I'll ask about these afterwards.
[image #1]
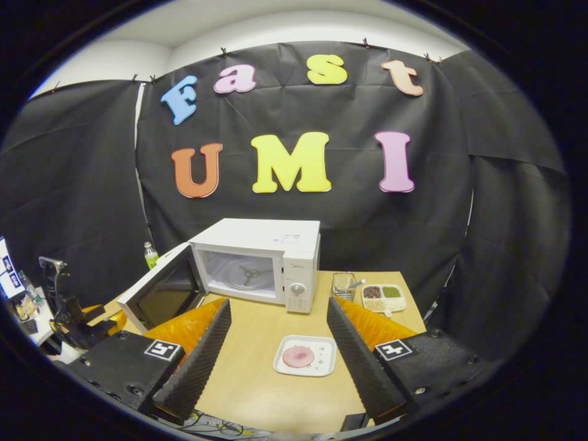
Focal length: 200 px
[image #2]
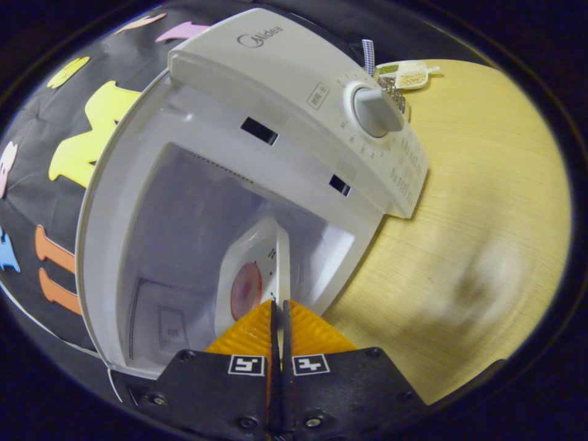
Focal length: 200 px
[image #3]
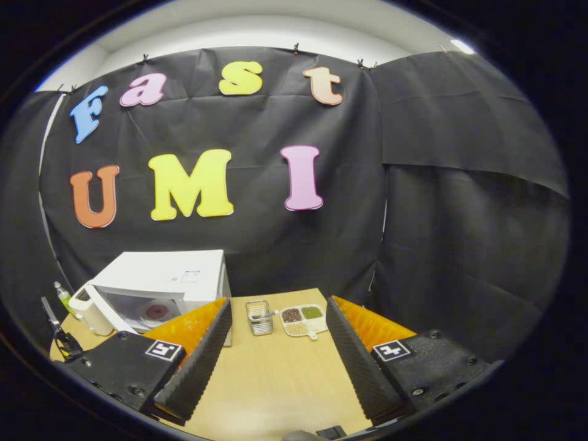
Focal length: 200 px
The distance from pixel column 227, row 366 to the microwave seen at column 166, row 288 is 296mm.
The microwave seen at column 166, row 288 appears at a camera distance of 373mm.
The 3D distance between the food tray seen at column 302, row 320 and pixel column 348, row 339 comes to 571mm.
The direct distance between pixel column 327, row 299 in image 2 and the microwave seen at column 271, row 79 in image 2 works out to 226mm.
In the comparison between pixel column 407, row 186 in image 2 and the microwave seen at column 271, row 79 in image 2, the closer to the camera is the microwave seen at column 271, row 79 in image 2.
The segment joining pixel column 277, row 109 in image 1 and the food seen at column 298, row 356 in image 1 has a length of 1044mm.
